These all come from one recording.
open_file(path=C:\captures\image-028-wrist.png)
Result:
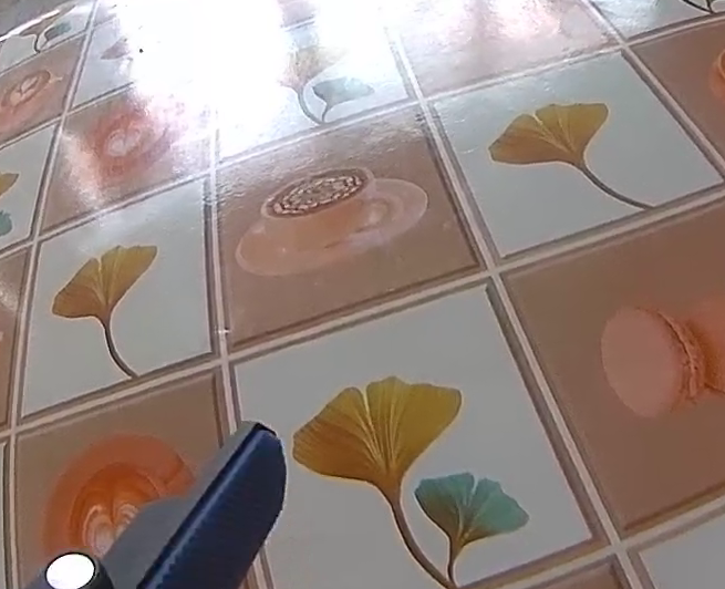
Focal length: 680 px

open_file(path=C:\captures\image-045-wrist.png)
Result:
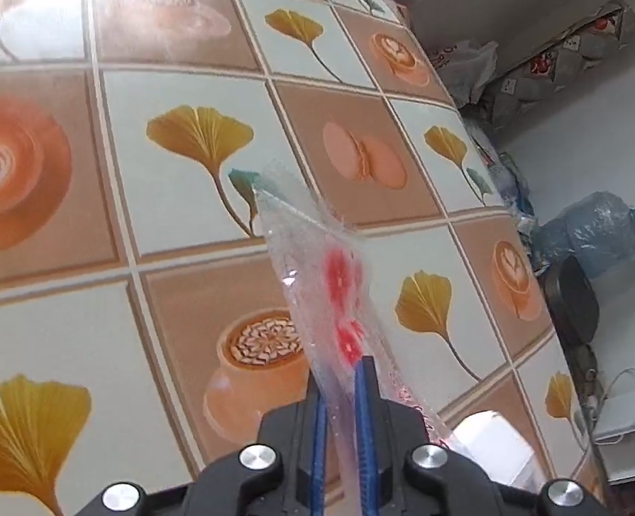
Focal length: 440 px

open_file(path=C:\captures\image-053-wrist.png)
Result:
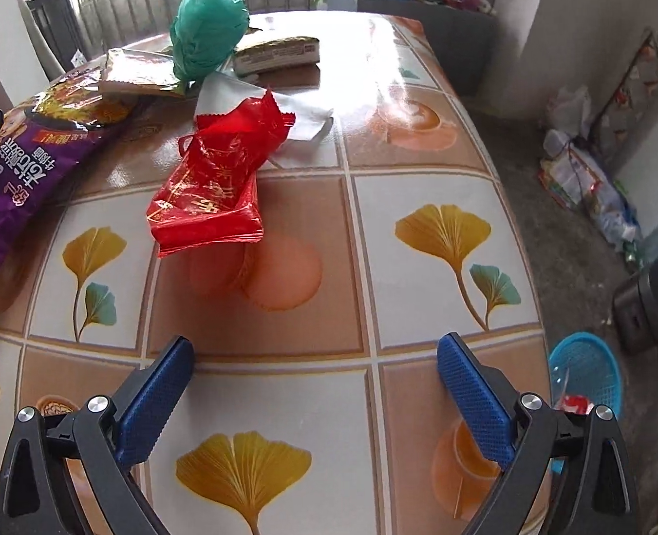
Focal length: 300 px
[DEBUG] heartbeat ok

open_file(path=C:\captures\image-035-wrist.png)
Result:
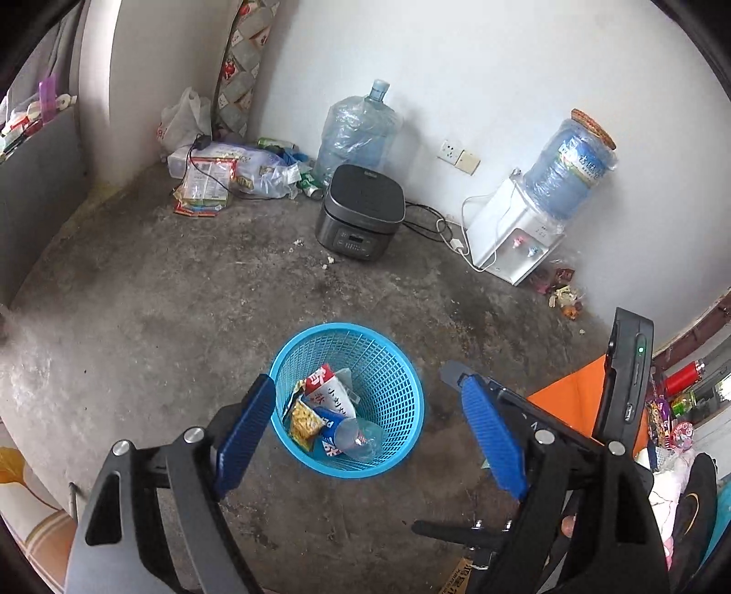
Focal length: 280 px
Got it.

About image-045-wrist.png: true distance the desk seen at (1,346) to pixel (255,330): 9.4 cm.
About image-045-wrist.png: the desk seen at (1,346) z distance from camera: 11.0 cm.
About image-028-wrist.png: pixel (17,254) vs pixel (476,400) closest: Pixel (476,400).
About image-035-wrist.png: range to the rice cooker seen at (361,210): 73.6 cm.
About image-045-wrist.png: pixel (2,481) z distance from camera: 9.2 cm.
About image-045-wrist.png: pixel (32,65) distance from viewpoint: 15.2 cm.
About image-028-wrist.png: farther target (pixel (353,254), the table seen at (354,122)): The table seen at (354,122).
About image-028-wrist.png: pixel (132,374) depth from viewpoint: 24.4 cm.
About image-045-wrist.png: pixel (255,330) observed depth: 16.6 cm.
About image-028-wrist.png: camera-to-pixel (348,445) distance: 20.7 cm.
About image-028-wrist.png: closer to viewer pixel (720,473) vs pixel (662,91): Pixel (720,473).
